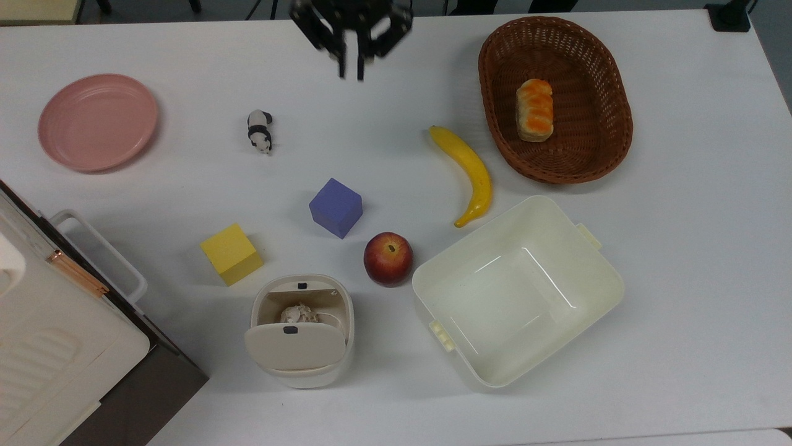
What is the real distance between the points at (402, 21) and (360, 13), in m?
0.046
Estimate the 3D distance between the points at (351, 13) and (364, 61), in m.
0.071
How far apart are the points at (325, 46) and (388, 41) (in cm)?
7.5
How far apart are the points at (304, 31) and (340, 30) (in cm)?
4.2
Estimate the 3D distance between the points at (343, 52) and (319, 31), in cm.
3.5
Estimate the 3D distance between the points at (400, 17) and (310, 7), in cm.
9.4
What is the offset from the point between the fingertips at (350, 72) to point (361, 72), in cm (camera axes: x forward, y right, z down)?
-1.3, 1.4, 0.3
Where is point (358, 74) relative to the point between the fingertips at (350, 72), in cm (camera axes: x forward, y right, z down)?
-1.6, 1.1, 0.6
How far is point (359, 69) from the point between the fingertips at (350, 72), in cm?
2.5
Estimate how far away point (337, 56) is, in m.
0.629
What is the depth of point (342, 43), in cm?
63.1
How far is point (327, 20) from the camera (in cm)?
58.5
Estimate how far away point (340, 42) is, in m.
0.609
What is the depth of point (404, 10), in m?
0.588
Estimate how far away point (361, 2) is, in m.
0.532
